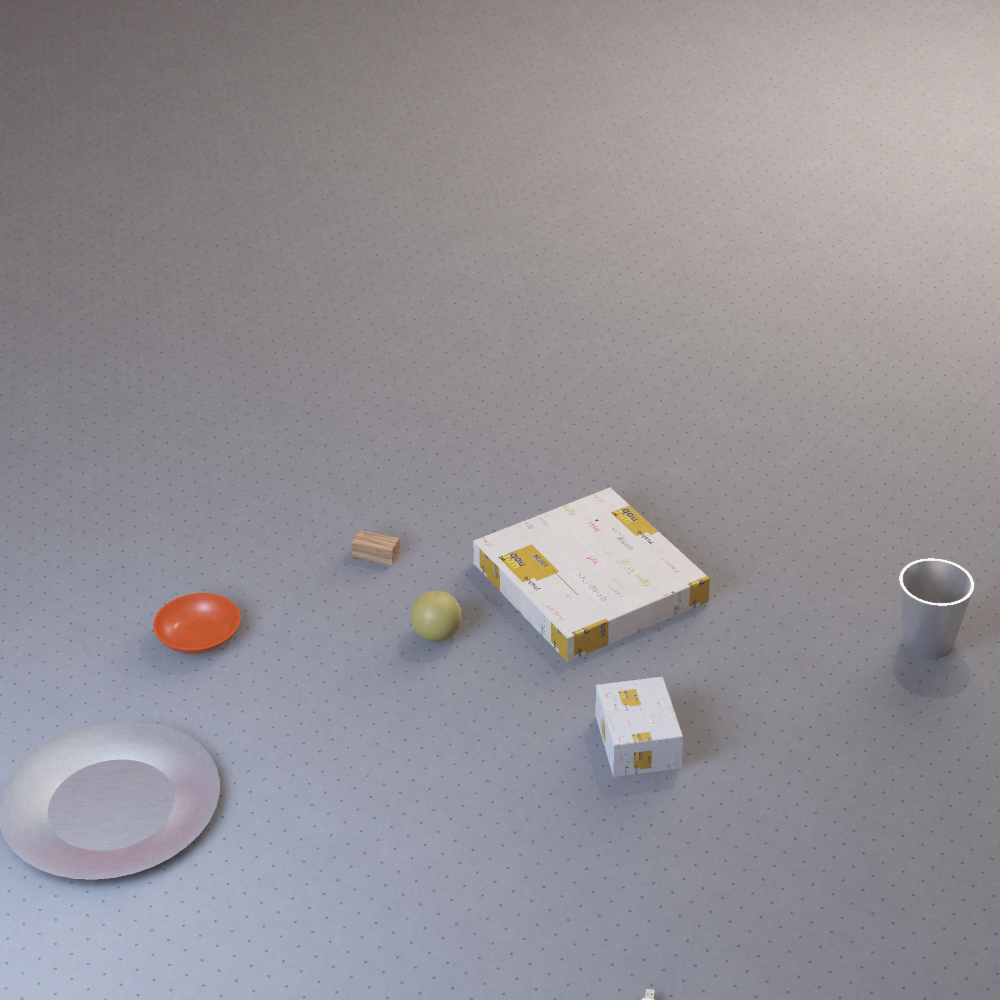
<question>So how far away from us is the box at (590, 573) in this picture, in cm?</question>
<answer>about 234cm</answer>
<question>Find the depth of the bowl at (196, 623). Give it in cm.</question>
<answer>about 233cm</answer>
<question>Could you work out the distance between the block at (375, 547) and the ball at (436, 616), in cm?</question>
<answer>about 17cm</answer>
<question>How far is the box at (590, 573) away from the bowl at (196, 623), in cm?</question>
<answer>about 46cm</answer>
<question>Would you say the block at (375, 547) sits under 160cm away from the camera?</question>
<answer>no</answer>
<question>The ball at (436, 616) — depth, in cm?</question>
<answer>about 227cm</answer>
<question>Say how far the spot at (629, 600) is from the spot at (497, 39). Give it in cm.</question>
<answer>about 159cm</answer>
